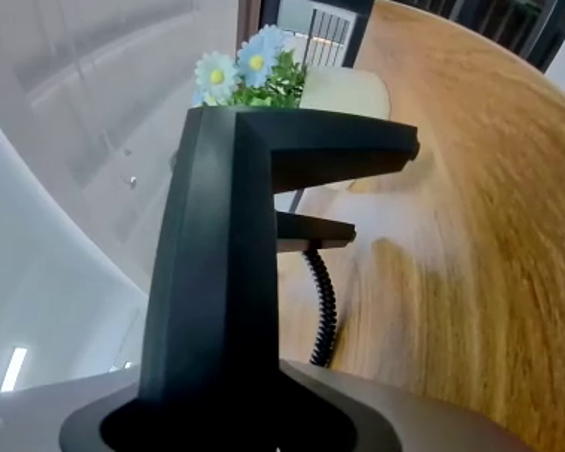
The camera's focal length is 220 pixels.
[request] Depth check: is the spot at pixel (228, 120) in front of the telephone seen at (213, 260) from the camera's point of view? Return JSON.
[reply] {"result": false}
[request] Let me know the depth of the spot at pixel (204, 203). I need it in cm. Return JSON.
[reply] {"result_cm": 7.9}
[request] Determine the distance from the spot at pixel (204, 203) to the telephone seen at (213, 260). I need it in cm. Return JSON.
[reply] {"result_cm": 2.2}
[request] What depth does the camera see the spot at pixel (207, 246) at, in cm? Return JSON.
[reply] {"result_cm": 7.4}
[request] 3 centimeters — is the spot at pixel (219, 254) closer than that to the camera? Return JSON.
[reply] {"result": false}
